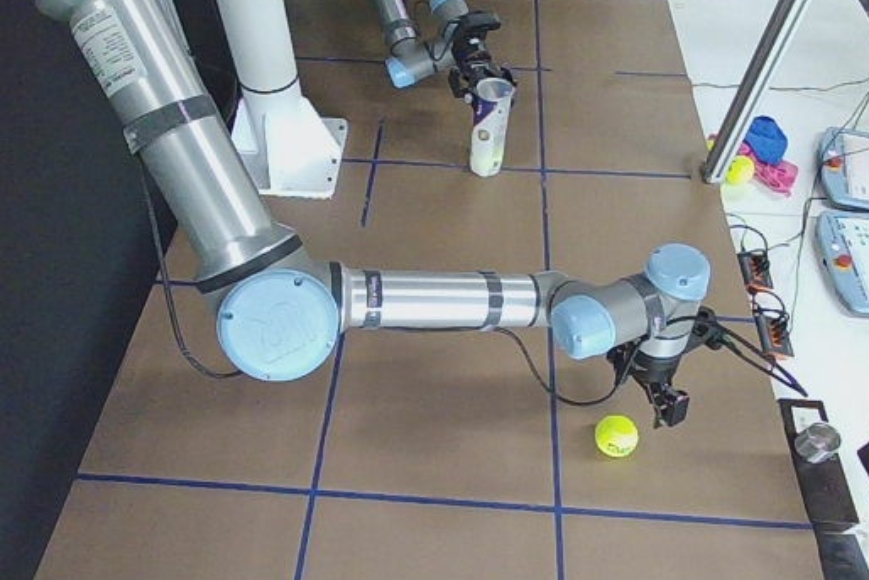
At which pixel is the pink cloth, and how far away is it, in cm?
(781, 176), 157.9 cm
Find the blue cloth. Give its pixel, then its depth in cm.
(765, 136), 167.9 cm
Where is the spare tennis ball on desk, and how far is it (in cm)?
(741, 171), 154.8 cm
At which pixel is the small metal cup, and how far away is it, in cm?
(815, 442), 108.3 cm
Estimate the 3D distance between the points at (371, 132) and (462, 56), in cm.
31.6
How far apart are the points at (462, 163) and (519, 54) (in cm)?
48.2
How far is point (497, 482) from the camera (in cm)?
103.1
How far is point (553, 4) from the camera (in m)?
1.89
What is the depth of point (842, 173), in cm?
156.1
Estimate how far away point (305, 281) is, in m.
0.60
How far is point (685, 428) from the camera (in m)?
1.09
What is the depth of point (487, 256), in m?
1.31
